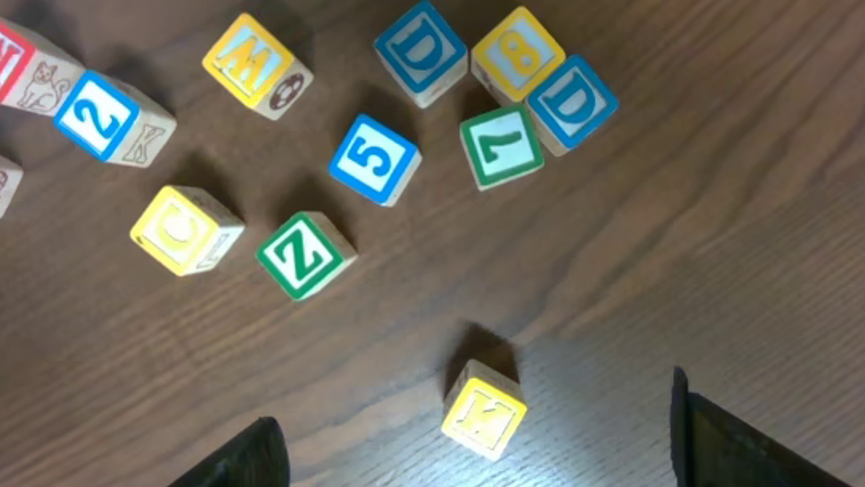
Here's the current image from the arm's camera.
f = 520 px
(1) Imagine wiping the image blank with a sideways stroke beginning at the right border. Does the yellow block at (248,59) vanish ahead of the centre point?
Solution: no
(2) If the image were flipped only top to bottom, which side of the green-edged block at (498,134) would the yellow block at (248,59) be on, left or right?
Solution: left
